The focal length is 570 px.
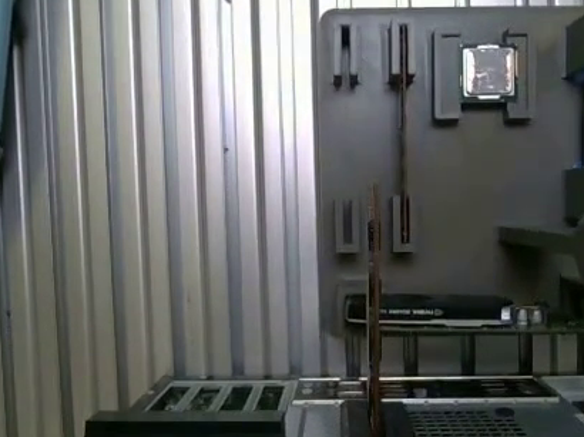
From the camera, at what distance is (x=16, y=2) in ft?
1.289

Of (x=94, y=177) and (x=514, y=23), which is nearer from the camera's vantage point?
(x=514, y=23)

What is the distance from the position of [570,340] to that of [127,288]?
30.4 centimetres

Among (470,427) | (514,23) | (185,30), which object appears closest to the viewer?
(470,427)

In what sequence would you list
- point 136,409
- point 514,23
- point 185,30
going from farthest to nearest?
point 185,30 → point 514,23 → point 136,409

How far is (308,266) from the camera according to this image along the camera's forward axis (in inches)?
14.86

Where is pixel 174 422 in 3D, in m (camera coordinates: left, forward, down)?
(0.052, 0.250, 0.091)

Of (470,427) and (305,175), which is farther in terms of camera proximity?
(305,175)

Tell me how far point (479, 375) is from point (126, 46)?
32.5cm

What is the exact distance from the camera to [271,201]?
0.379 meters

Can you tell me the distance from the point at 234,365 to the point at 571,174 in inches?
10.03

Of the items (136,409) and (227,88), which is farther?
(227,88)

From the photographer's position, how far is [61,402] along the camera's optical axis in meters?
0.392

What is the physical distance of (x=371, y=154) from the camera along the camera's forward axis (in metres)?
0.369

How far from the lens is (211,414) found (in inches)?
10.08

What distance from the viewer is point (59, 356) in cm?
39.2

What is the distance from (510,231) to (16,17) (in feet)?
1.155

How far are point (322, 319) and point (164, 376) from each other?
114mm

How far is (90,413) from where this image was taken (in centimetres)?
39.0

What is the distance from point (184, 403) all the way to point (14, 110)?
8.92 inches

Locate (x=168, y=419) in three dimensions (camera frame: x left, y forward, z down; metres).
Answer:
(0.055, 0.253, 0.090)

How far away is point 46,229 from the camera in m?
0.391

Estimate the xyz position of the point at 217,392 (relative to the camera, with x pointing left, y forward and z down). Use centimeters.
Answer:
(4.7, 35.2, 10.9)
